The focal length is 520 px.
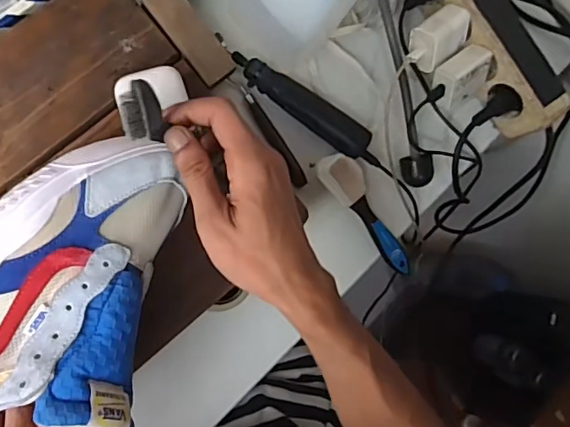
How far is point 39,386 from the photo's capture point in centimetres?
28.7

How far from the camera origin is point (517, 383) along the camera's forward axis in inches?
42.12

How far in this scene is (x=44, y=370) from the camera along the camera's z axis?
11.45 inches

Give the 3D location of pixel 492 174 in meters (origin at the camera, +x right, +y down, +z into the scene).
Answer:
(0.315, -0.058, 0.848)

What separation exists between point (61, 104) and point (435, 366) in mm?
1031

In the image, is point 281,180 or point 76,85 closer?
point 281,180

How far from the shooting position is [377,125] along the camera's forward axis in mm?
526

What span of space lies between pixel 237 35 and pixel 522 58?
10.64 inches

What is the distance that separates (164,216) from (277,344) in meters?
0.194

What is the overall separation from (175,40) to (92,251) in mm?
215

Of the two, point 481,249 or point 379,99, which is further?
point 481,249

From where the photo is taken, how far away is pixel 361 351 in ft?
1.161

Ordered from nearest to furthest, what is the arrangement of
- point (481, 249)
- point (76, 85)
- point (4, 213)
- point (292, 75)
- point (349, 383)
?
1. point (4, 213)
2. point (349, 383)
3. point (76, 85)
4. point (292, 75)
5. point (481, 249)

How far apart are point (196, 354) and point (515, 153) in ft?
1.885

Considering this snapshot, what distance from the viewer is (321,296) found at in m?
0.340

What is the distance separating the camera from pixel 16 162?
407mm

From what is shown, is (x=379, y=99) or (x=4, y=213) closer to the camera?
(x=4, y=213)

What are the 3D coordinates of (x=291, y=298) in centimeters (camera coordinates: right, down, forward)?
(0.2, 5.5, 33.1)

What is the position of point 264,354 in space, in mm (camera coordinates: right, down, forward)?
(-23, 136, 493)

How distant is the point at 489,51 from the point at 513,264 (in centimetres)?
63.9

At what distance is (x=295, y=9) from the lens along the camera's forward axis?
39.3 cm

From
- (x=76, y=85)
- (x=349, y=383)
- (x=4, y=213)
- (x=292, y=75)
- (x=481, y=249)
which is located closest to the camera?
(x=4, y=213)

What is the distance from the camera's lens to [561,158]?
36.74 inches
